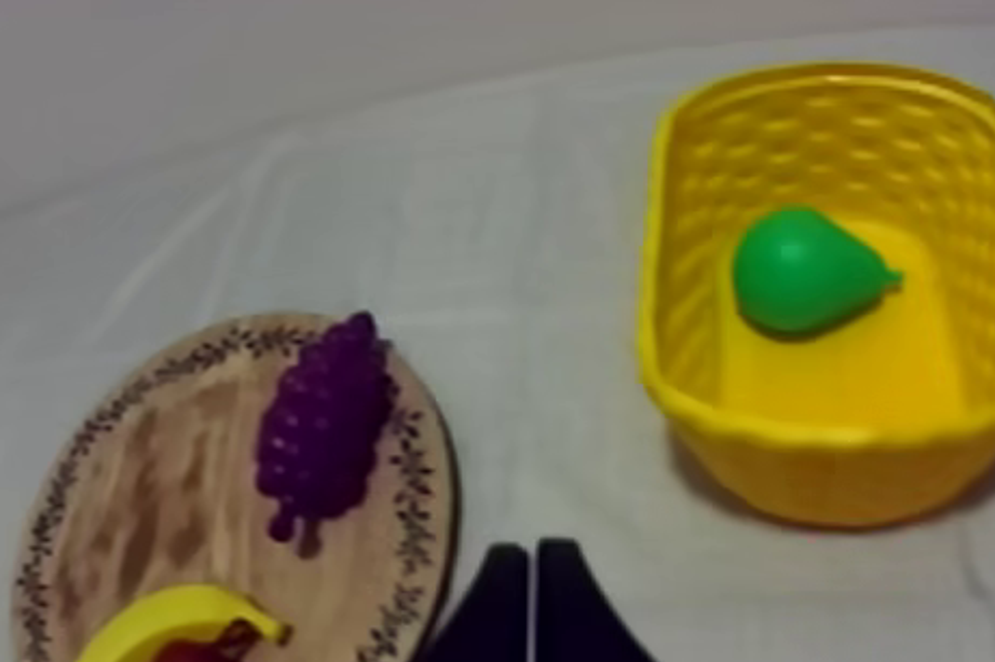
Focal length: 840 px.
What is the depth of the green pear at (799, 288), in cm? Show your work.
Physical size ≈ 6.8 cm
Opposite edges: (767, 334), (842, 229)
Size in the image = sqrt((842 - 767)^2 + (334 - 229)^2) = 129 px
Depth = focal length * physical size / size in the image = 840 * 6.8 / 129 = 44.3 cm
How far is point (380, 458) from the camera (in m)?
0.435
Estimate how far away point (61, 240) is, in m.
0.650
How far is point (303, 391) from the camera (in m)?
0.412
